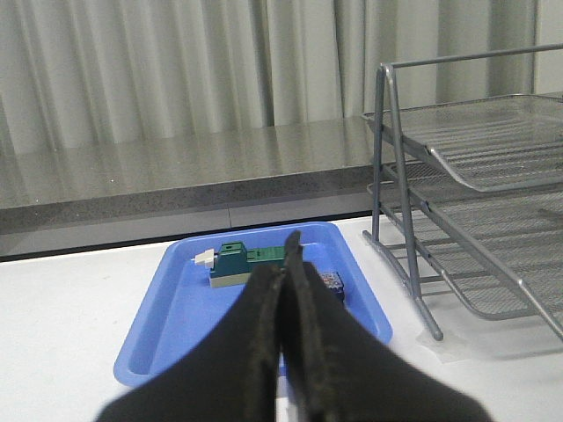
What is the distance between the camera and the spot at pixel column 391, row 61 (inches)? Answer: 48.9in
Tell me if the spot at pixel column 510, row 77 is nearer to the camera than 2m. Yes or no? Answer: Yes
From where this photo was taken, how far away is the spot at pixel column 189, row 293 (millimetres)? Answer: 552mm
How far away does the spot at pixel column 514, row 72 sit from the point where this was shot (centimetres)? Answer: 125.0cm
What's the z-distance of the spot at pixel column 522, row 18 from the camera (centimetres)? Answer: 123.5cm
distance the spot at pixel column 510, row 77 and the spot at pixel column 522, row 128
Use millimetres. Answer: 783mm
